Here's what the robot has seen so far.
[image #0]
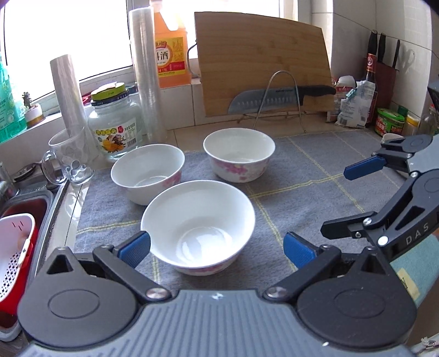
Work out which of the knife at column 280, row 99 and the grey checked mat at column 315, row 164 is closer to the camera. grey checked mat
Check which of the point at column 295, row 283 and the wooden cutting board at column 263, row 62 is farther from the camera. wooden cutting board at column 263, row 62
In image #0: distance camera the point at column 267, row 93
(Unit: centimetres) 40.6
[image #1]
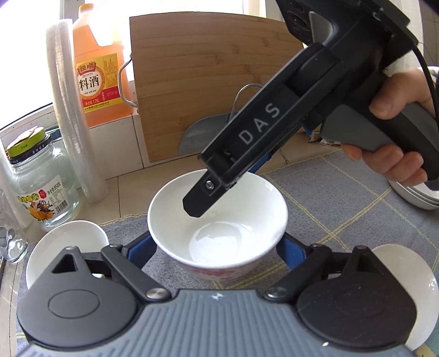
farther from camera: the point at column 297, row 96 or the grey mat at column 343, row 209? grey mat at column 343, row 209
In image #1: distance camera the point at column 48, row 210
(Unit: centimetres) 22.8
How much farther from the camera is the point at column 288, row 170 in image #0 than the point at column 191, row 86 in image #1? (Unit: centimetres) 5.6
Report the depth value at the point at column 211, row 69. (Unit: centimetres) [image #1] 29.2
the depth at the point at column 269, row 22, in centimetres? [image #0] 36.9
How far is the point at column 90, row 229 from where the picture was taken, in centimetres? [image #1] 18.8
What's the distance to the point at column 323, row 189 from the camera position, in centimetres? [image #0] 30.0
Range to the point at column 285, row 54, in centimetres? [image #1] 33.6
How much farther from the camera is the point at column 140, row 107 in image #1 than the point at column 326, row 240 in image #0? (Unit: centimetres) 3.9
